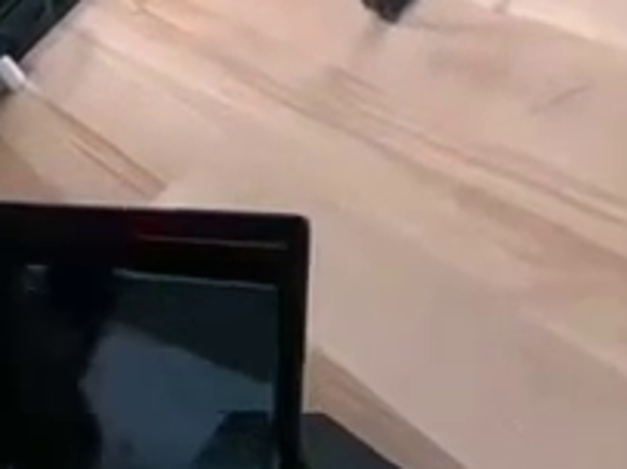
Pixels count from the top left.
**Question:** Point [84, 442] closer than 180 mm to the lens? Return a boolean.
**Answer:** true

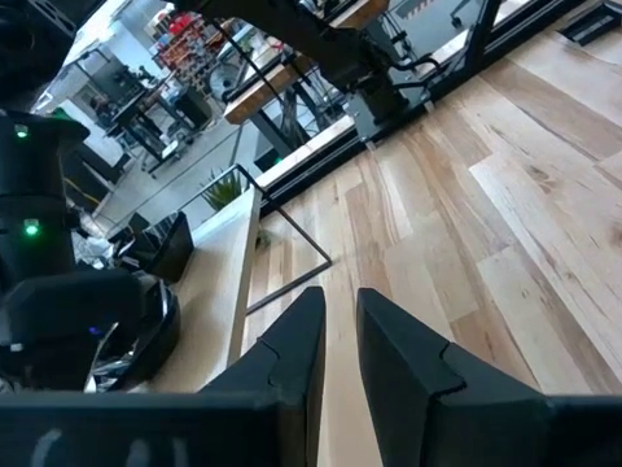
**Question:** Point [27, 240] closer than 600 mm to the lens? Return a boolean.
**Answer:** true

